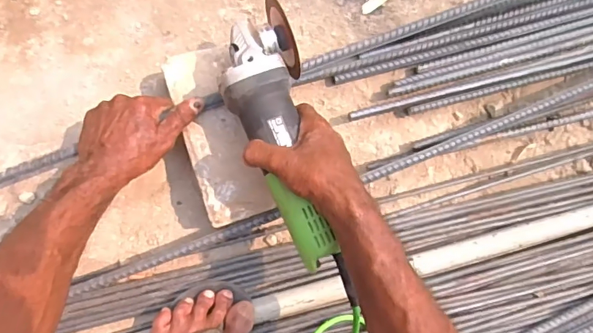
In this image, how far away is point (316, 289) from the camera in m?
0.59

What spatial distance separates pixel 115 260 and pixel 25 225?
22.1 centimetres

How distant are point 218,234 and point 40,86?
30.6 cm

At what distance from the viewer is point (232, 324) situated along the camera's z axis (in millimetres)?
555

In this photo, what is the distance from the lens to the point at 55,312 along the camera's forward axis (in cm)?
36.5

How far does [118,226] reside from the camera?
0.60m

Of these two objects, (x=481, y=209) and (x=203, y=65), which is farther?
(x=481, y=209)

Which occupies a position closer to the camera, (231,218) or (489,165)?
(231,218)

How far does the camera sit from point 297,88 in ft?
2.12

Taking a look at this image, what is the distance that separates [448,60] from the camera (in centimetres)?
64.3

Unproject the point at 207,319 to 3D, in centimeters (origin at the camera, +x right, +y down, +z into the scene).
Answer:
(-10.5, 18.0, 55.5)

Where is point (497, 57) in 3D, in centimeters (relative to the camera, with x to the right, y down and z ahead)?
(29.3, -15.9, 65.0)

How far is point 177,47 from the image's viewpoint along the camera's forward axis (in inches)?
24.54

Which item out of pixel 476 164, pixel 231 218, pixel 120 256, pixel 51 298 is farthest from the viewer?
pixel 476 164

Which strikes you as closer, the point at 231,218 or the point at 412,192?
the point at 231,218

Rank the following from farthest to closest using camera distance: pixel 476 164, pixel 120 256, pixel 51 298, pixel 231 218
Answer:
pixel 476 164, pixel 120 256, pixel 231 218, pixel 51 298

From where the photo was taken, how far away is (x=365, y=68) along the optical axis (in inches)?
25.00

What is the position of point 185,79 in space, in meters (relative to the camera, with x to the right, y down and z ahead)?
(-0.132, -0.104, 0.547)

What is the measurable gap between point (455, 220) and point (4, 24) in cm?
66.6

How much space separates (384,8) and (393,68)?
0.10m

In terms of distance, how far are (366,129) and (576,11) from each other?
1.170ft

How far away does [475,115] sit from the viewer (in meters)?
0.68

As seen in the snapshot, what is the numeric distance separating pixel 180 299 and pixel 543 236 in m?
0.50
